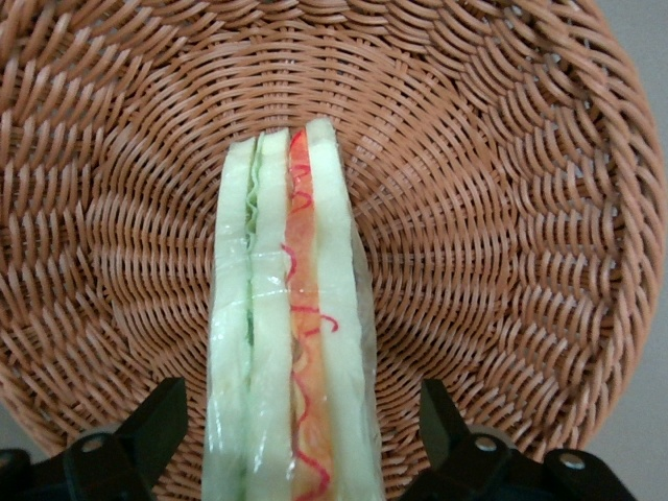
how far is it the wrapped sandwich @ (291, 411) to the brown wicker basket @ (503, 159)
145 millimeters or so.
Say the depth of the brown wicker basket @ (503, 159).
It's 186 millimeters away.
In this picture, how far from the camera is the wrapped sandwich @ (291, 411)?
It's about 117 millimeters away.
